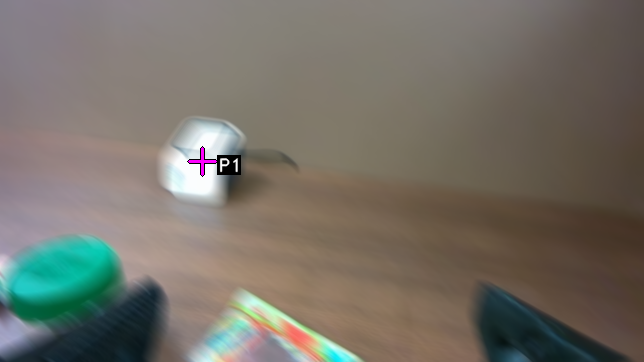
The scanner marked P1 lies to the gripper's left.
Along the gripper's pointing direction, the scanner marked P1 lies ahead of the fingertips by 37.6 cm.
